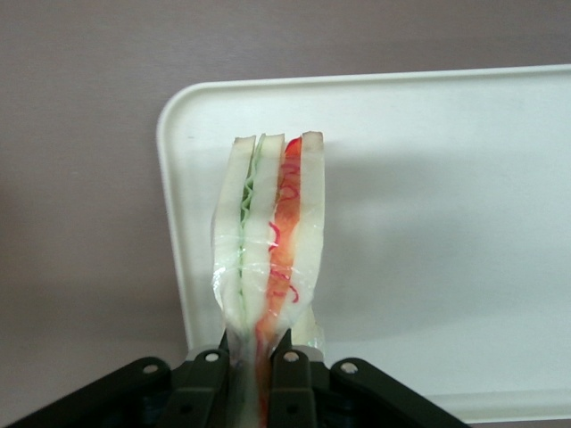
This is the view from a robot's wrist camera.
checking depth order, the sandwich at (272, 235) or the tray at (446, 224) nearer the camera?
the sandwich
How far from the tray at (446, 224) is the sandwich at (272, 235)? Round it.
about 6 inches
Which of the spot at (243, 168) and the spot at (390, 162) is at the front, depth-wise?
the spot at (243, 168)
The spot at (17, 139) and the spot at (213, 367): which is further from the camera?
the spot at (17, 139)
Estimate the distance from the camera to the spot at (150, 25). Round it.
about 8 inches
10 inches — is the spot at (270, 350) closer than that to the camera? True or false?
true
